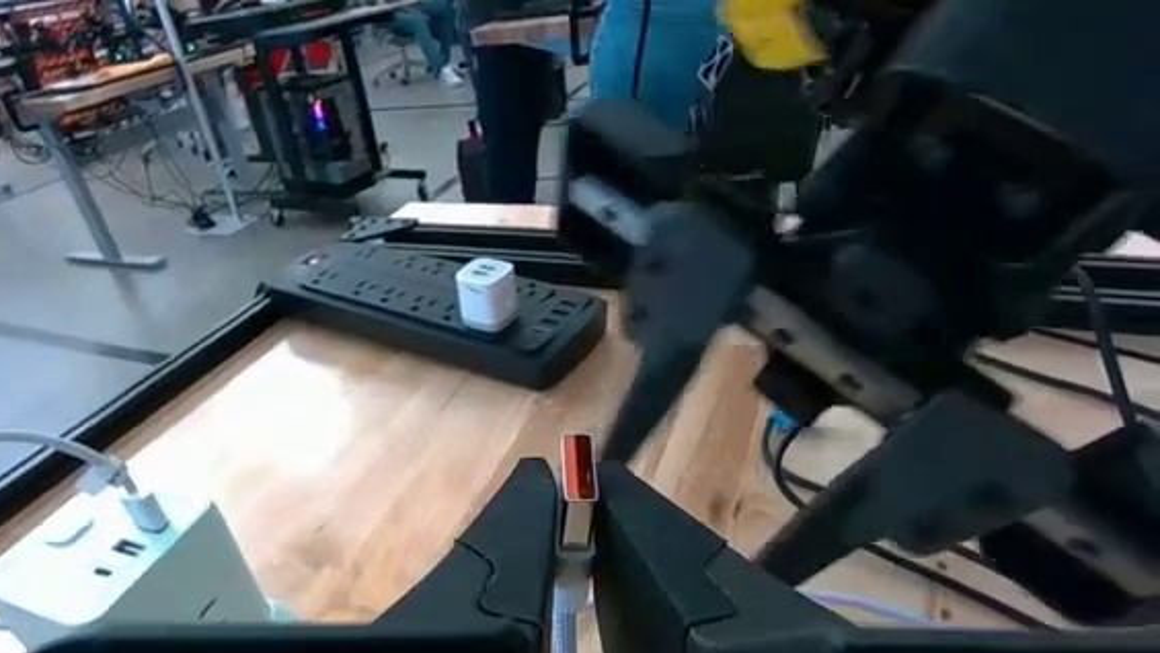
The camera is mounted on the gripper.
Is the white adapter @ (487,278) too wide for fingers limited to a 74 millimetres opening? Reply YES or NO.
NO
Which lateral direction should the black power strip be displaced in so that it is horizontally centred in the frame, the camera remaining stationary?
Right
